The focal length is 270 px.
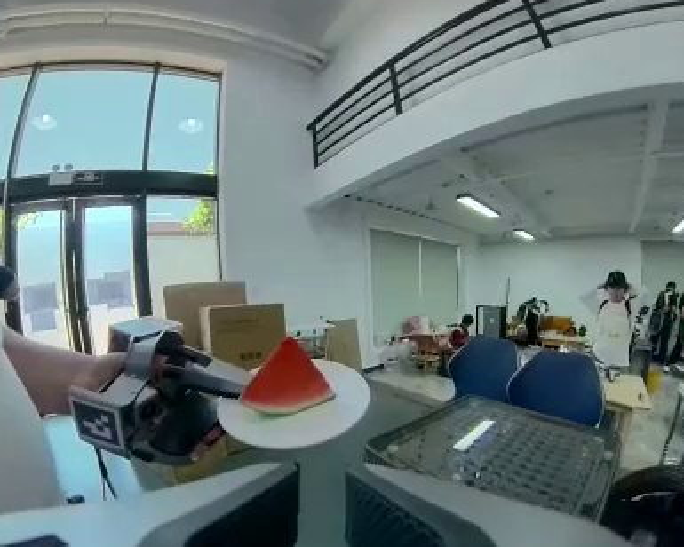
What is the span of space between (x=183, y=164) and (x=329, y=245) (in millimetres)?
2401

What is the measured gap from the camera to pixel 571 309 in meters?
5.41

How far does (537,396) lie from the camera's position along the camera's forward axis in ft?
3.37

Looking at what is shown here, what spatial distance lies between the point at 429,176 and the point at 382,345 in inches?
118.29

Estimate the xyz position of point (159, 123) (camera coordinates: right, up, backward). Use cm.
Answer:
(-236.8, 214.2, -307.9)

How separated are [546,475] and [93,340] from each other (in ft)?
13.12

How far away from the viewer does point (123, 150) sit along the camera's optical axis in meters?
2.78

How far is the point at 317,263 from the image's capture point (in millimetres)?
4137

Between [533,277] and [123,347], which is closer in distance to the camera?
[123,347]

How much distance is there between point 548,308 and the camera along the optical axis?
580.9cm

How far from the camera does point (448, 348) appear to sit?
444.0 cm

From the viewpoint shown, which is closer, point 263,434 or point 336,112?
point 263,434

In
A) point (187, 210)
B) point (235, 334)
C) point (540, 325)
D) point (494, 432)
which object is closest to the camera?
point (494, 432)

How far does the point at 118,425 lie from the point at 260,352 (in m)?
1.82

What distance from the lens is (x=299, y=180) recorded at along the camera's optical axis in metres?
4.03

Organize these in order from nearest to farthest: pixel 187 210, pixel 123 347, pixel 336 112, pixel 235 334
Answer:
pixel 123 347 → pixel 235 334 → pixel 187 210 → pixel 336 112

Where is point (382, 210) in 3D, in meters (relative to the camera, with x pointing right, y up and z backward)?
(0.762, 1.190, -5.115)

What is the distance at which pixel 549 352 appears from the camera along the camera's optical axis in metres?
1.09

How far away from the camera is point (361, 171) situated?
122.61 inches

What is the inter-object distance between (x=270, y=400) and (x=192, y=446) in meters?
0.09

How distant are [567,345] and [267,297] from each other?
591.8cm

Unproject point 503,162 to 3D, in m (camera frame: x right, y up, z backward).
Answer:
(1.973, 1.437, -3.088)

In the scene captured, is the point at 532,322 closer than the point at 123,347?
No
